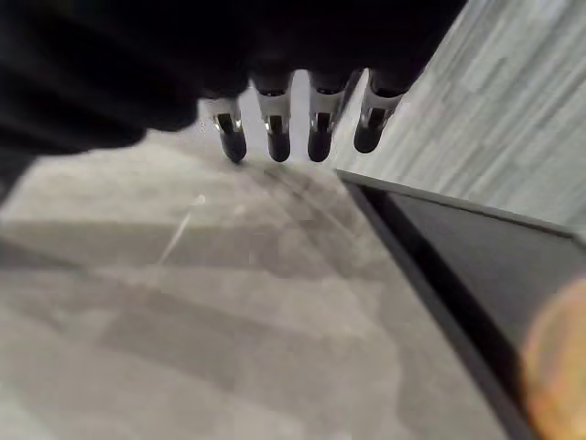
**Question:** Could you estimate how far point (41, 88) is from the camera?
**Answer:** 5.2cm

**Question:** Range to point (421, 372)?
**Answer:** 12.8cm

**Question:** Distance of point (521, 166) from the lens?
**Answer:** 64.7cm

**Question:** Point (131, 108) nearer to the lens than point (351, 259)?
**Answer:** Yes

